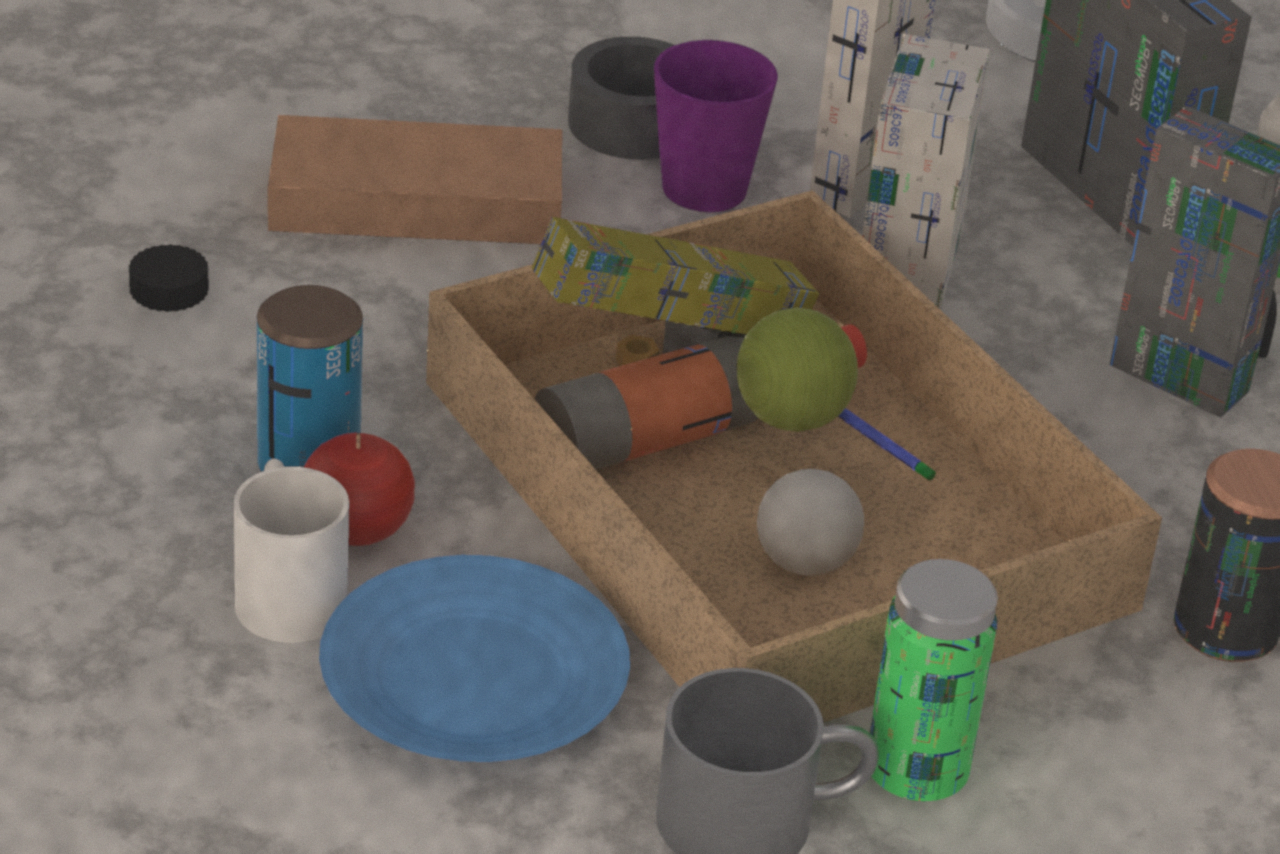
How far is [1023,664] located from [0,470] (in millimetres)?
658

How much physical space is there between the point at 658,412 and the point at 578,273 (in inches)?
4.17

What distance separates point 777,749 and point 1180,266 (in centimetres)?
50.2

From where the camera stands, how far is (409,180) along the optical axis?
7.256 ft

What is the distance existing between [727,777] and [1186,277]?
0.578 metres

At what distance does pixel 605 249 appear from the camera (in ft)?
6.478

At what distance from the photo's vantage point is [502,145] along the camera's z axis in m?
2.257

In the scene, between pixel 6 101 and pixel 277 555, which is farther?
pixel 6 101

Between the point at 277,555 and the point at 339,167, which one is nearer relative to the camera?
the point at 277,555

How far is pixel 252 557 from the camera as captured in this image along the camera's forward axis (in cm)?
183.8

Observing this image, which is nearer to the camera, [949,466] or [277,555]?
[277,555]

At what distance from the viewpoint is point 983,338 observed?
85.56 inches

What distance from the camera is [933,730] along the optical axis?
1.757 m

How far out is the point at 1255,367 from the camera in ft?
7.114

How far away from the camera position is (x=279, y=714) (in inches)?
71.61

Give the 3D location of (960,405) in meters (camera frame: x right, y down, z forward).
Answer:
(0.213, -0.014, 2.062)

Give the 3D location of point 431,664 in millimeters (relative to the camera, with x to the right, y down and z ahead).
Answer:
(-125, 142, 1857)

